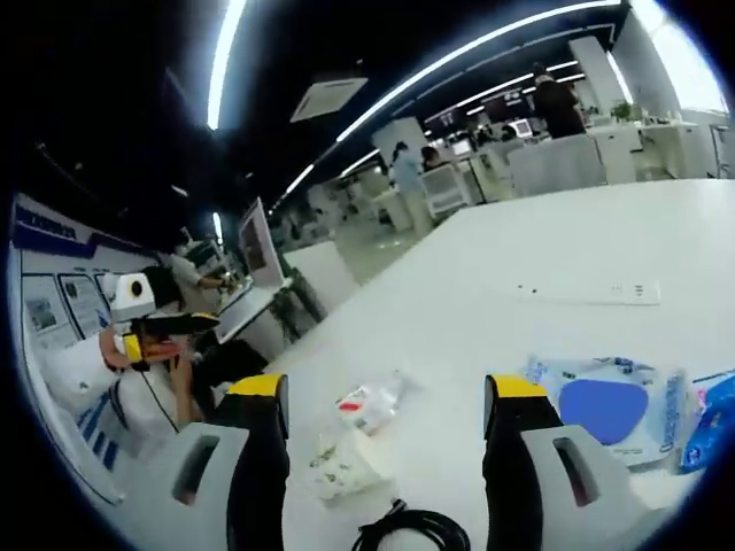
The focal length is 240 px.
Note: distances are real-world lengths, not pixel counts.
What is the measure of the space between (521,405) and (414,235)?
160.13 inches

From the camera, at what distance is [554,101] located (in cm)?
148.1

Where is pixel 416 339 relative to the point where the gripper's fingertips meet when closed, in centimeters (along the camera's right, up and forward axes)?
(5.1, -7.3, 29.1)

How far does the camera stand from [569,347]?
9.09 inches

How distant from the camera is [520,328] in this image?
0.311m

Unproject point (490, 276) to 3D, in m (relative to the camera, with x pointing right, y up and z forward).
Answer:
(0.231, -0.019, 0.479)

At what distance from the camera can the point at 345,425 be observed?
243 millimetres

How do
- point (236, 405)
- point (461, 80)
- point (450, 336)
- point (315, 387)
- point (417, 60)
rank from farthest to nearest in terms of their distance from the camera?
point (461, 80), point (417, 60), point (315, 387), point (450, 336), point (236, 405)

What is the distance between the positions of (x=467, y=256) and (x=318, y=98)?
10.156 ft

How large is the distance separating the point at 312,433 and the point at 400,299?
37.1 cm

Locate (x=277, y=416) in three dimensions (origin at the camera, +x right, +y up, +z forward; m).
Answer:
(-0.037, -0.053, 0.068)

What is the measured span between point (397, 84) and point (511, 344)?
4477 millimetres

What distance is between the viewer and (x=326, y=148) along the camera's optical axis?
15.443 ft

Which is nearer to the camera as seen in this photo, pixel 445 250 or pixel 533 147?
pixel 445 250

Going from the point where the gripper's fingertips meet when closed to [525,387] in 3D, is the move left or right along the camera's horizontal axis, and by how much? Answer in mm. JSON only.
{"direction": "right", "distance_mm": 51}

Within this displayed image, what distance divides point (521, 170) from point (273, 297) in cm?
110.9

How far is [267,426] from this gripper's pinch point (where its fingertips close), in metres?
0.083

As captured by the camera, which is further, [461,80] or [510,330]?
[461,80]

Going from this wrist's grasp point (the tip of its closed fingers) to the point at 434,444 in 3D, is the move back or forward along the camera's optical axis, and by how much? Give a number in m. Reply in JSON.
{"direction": "forward", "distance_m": 0.089}

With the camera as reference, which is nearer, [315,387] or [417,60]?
[315,387]

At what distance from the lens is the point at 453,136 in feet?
10.043

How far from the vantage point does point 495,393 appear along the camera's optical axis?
84 mm

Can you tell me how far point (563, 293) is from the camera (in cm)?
31.6

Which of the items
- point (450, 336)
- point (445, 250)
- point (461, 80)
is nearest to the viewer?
point (450, 336)

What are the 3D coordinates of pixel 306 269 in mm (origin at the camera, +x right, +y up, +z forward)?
(-659, -16, 2061)

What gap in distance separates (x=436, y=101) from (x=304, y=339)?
5469 mm

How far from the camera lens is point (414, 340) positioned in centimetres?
41.9
